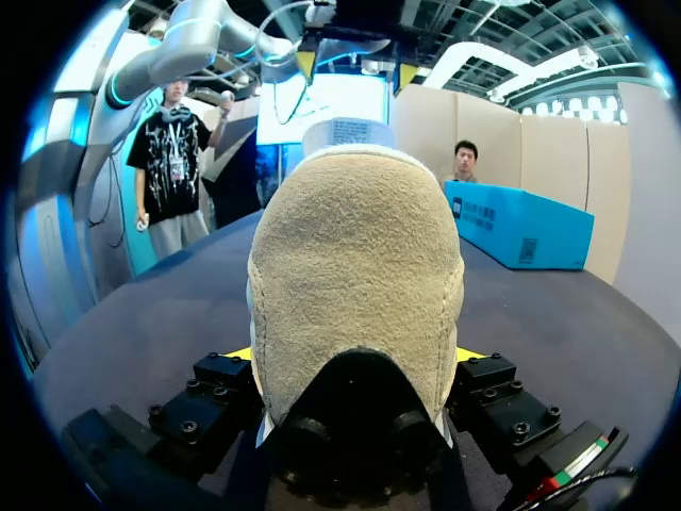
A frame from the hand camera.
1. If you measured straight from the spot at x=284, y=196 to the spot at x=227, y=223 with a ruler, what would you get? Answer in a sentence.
Measured point to point, the spot at x=284, y=196 and the spot at x=227, y=223 are 240 cm apart.
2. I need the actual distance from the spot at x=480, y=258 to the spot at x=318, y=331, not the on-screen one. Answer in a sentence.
Measured in 3D, the distance from the spot at x=480, y=258 to the spot at x=318, y=331 is 41 cm.
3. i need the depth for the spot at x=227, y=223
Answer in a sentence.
The z-distance from the camera to the spot at x=227, y=223 is 203 cm.
